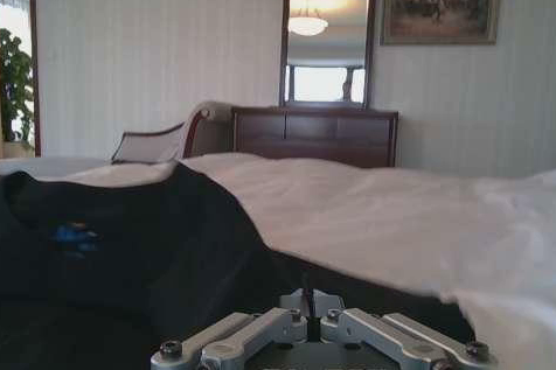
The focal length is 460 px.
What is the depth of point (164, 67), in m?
3.897
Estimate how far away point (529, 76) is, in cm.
319.0
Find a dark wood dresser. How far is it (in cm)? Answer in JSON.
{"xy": [356, 137], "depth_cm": 309.0}
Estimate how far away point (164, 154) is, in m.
3.380
